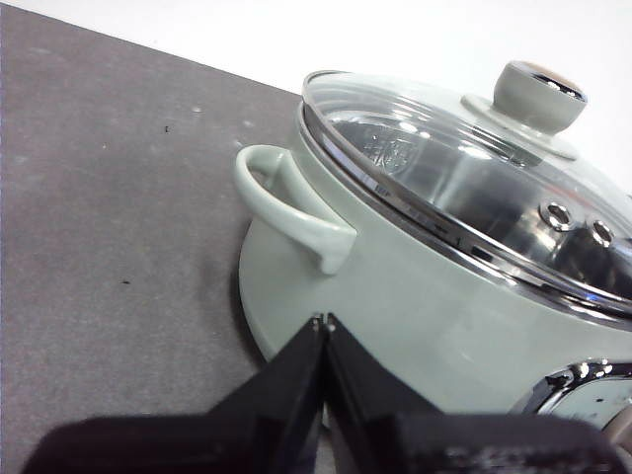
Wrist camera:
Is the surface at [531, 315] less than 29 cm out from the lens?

yep

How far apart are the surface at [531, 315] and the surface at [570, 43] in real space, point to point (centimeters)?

81.8 cm

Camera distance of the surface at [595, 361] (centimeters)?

17.6 cm

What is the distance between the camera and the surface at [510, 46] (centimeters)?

78.3 cm

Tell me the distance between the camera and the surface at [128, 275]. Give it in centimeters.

28.5 cm

